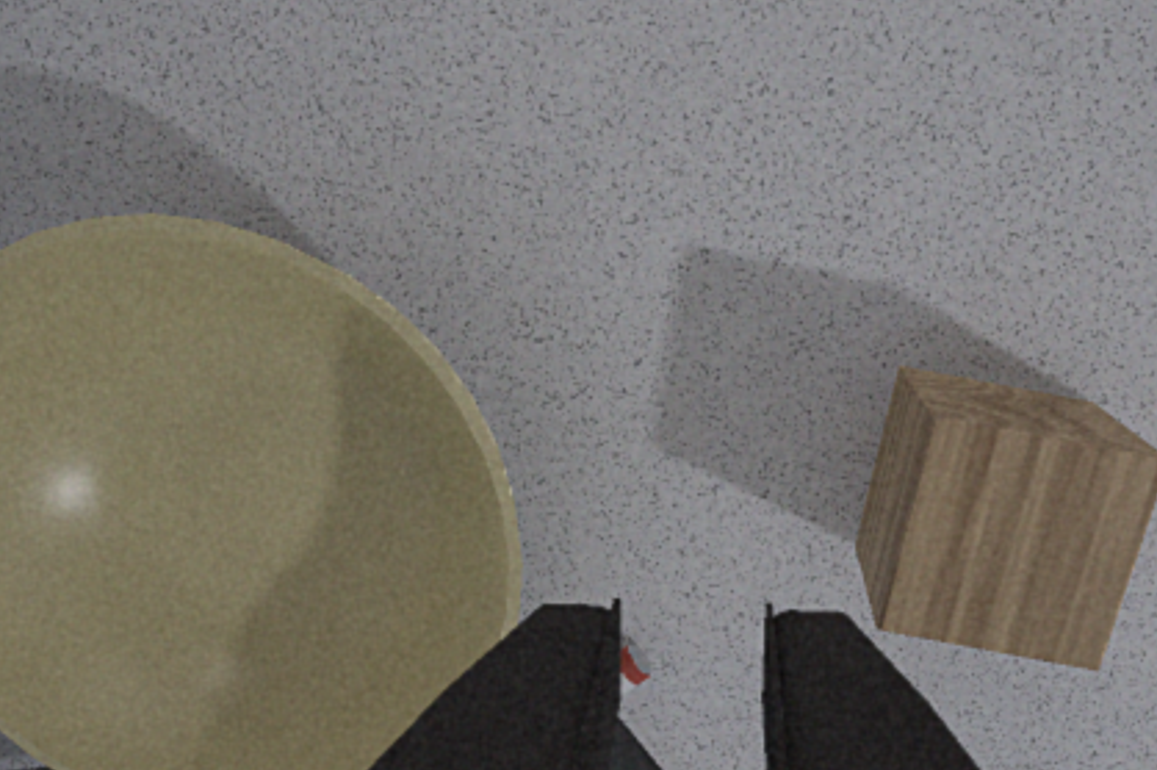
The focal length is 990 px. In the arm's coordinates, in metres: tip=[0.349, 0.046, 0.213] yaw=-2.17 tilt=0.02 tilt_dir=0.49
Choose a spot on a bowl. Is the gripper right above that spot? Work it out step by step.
Bowl: pixel (192, 513)
Where the gripper would land: (728, 337)
Gap right in the picture ≈ -0.146 m
Gap up in the picture ≈ -0.051 m
Picture right, in the arm's axes = (cos(yaw), sin(yaw)) = (cos(-2.17), sin(-2.17)) = (-0.564, -0.826)
Picture up, in the arm's axes = (-sin(yaw), cos(yaw)) = (0.826, -0.564)
Move = gap right × picture right + gap up × picture up = -0.146 × (-0.564, -0.826) + (-0.051) × (0.826, -0.564) = (0.040, 0.149) m
Target = tip + move = (0.349, 0.046) + (0.040, 0.149) = (0.389, 0.195) m
Length of the move = √(0.040² + 0.149²) = 0.154 m
Lined up (within 0.02 m)? 0.154 ≥ 0.02, so no
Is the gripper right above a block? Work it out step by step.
Block: pixel (1003, 519)
Where the gripper would land: (728, 337)
Gap right in the picture ≈ 0.060 m
Gap up in the picture ≈ -0.028 m
Picture right, in the arm's axes = (cos(yaw), sin(yaw)) = (cos(-2.17), sin(-2.17)) = (-0.564, -0.826)
Picture up, in the arm's axes = (-sin(yaw), cos(yaw)) = (0.826, -0.564)
Move = gap right × picture right + gap up × picture up = 0.060 × (-0.564, -0.826) + (-0.028) × (0.826, -0.564) = (-0.057, -0.034) m
Target = tip + move = (0.349, 0.046) + (-0.057, -0.034) = (0.292, 0.012) m
Length of the move = √((-0.057)² + (-0.034)²) = 0.066 m
Lined up (within 0.02 m)? 0.066 ≥ 0.02, so no
